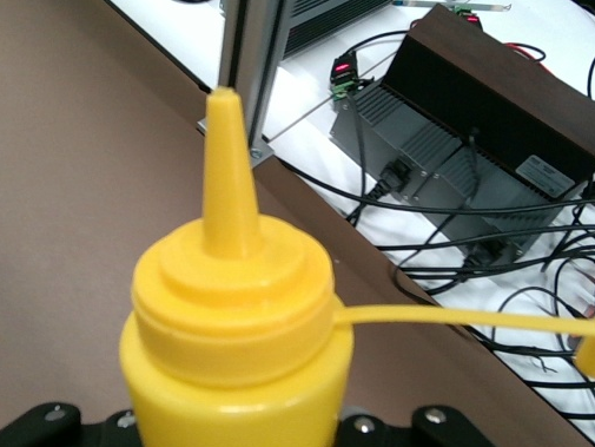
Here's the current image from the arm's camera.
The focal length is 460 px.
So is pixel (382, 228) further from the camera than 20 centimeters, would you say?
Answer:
Yes.
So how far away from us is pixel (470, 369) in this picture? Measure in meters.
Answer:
Its depth is about 0.426 meters.
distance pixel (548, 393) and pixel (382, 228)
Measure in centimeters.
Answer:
About 22.0 centimeters.
